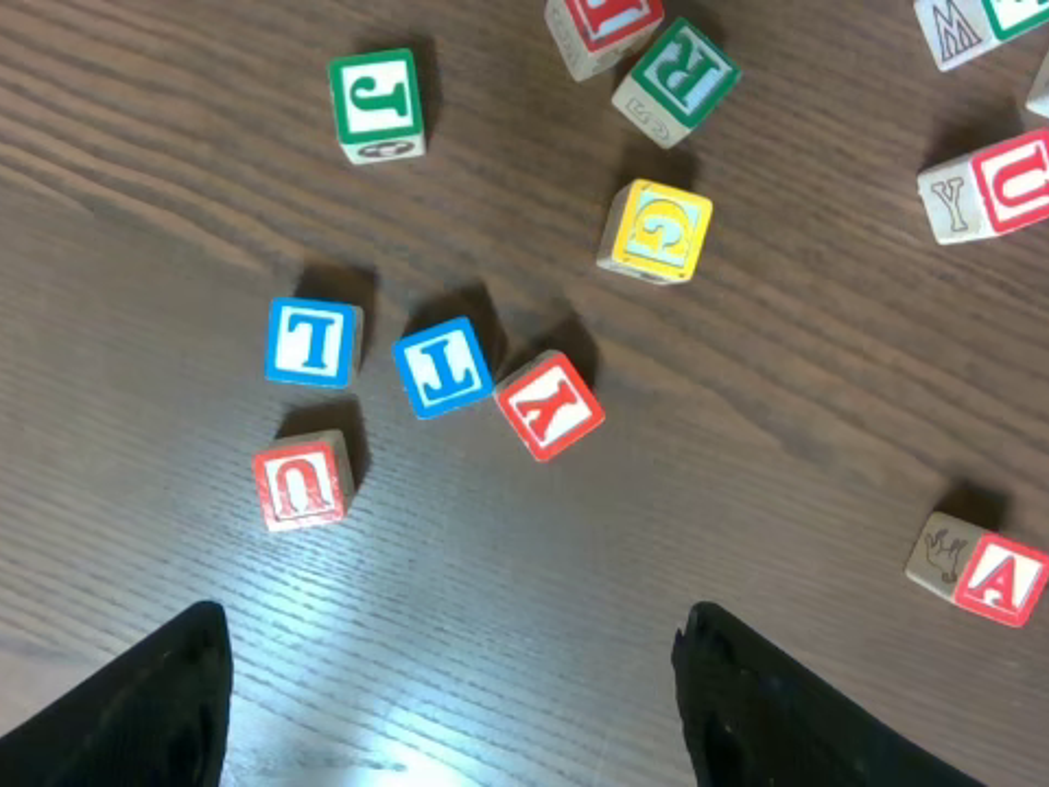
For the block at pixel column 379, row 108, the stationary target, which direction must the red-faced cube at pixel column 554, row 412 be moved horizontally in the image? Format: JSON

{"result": "left"}

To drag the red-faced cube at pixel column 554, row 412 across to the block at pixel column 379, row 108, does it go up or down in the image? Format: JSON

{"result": "up"}

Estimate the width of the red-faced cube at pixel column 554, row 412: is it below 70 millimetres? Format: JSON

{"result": true}

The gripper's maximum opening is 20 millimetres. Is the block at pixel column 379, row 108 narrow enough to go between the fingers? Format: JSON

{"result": false}

